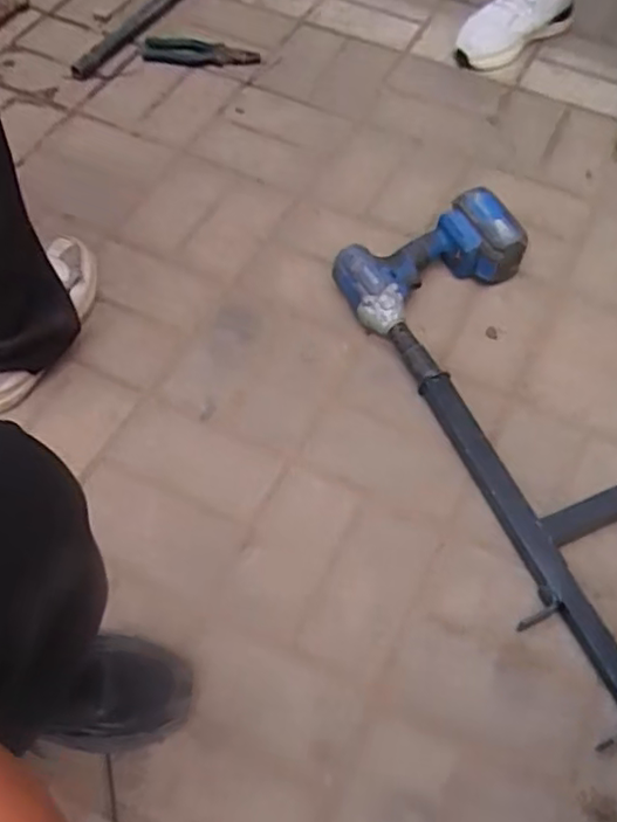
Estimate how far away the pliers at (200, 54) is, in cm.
123.1
